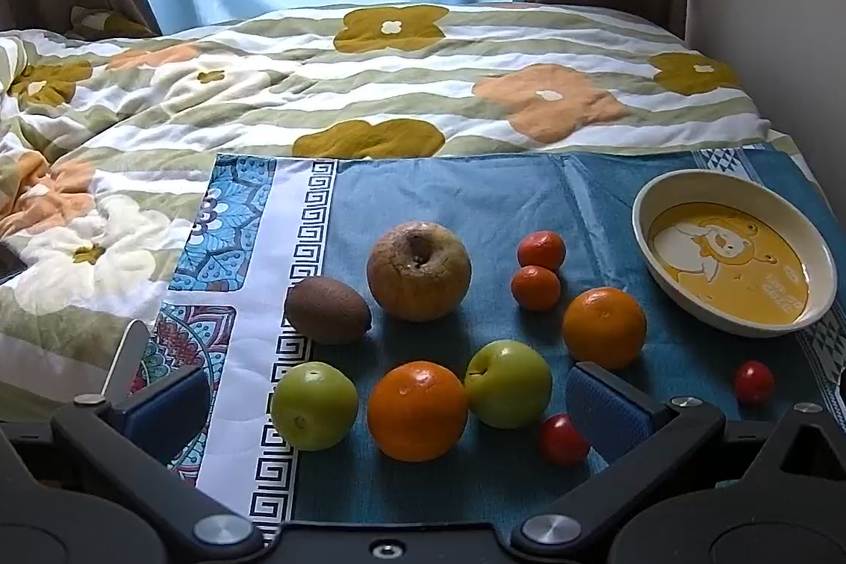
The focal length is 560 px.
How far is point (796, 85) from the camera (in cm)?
100.6
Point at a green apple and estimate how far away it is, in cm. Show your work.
Position in the image: (507, 380)
Edges: (508, 340), (508, 428)
Apparent span = 428 − 340 = 88 px
True span ≈ 5.4 cm
Distance from the camera = focal length × true span ÷ apparent span = 560 × 5.4 ÷ 88 = 34.4 cm
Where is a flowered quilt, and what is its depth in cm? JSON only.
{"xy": [71, 152], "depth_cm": 100.8}
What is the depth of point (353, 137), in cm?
95.4
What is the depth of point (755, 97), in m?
1.181
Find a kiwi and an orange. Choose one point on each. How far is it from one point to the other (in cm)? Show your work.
Kiwi: pixel (324, 310), depth ≈ 38.4 cm
Orange: pixel (420, 401), depth ≈ 30.6 cm
Gap in the image plane ≈ 7.5 cm
Depth gap = 38.4 − 30.6 = 7.8 cm
Total distance = √(gap in the image plane² + depth gap²) = √(7.5² + 7.8²) = 10.8 cm
